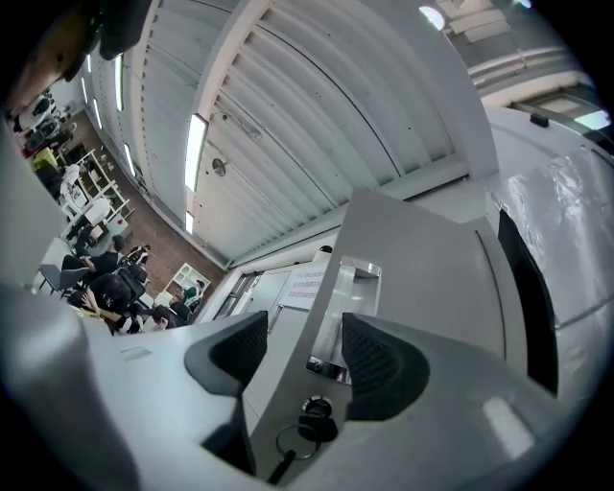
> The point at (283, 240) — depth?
2.16 metres
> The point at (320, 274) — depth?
0.43 metres
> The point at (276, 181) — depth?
1.59 metres
